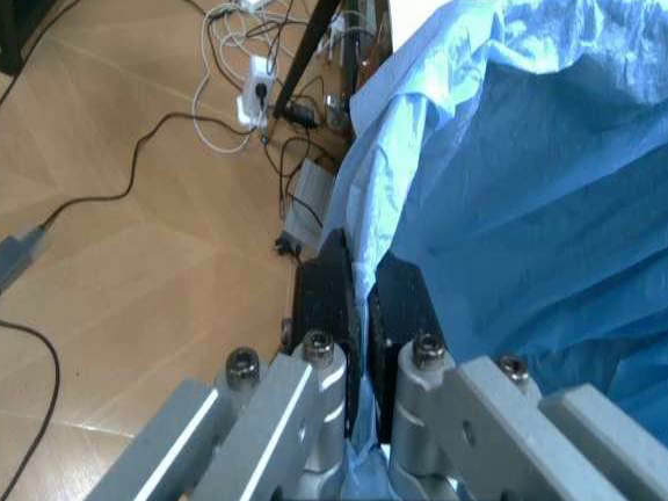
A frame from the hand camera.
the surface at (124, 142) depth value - 40.7 inches
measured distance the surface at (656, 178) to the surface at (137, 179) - 42.5 inches
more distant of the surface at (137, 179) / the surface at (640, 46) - the surface at (137, 179)
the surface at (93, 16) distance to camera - 46.3 inches
